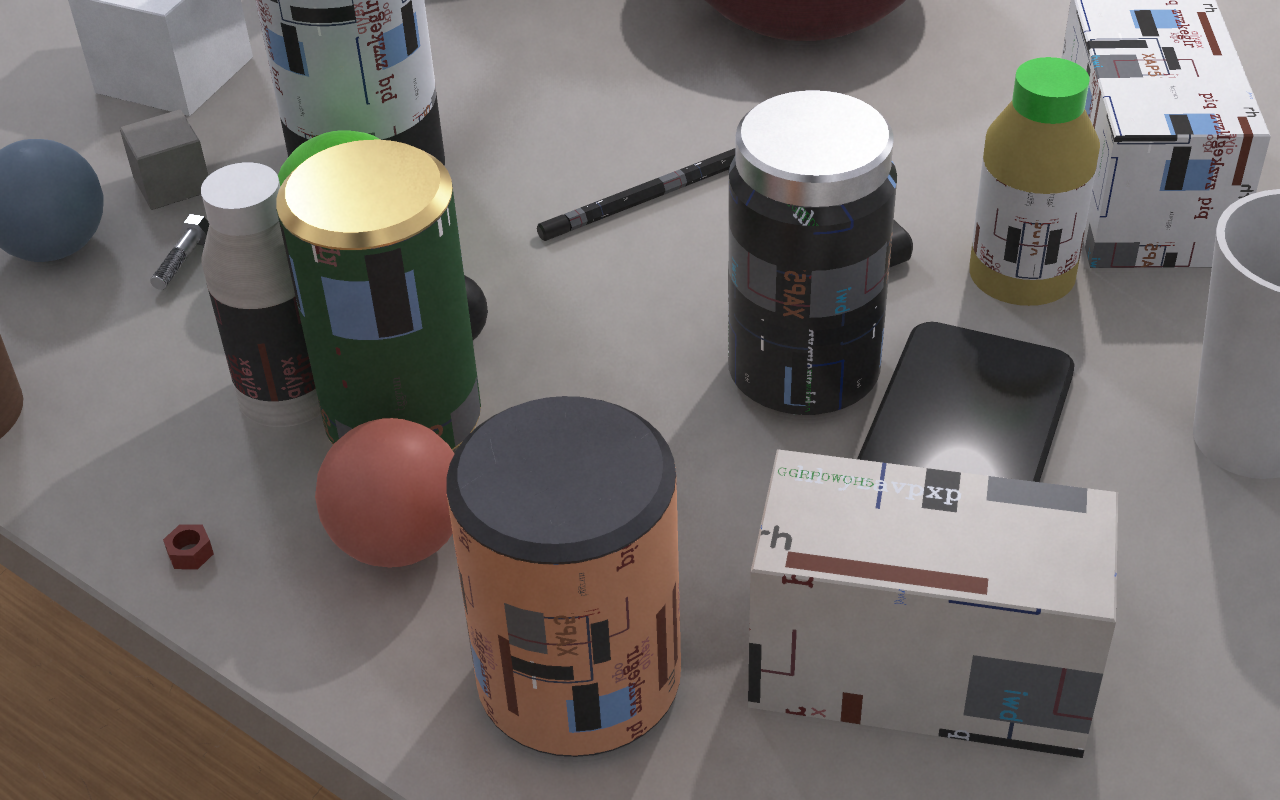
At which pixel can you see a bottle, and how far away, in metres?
(1035,187), 0.731 metres

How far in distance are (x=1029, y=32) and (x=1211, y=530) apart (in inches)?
14.24

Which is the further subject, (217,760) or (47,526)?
(217,760)

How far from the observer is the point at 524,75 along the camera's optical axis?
92.2cm

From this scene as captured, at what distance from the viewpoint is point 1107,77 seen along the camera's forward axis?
0.774m

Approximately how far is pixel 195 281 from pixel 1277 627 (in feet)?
1.609

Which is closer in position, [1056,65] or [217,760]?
[1056,65]

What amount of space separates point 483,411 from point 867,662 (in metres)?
0.222

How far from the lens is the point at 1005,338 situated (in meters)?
0.747

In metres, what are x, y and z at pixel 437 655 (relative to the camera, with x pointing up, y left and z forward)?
(-0.094, 0.075, 0.642)

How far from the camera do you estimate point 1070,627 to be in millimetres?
555

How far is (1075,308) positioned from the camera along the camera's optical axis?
77.2 centimetres

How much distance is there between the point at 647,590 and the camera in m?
0.560

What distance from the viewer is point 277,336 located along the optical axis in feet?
2.296

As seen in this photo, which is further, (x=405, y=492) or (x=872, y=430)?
(x=872, y=430)

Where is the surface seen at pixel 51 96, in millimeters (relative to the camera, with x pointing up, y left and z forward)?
(161, 312, 922)

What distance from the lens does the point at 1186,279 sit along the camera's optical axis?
2.573 ft

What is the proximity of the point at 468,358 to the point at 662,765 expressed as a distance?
0.189 meters
